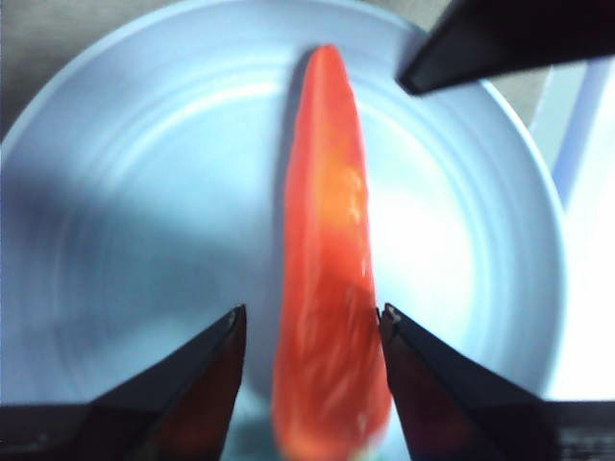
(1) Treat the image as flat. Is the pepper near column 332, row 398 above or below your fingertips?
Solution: below
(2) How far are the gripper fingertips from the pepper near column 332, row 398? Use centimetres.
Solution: 2.9 cm
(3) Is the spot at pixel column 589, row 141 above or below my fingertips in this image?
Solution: above
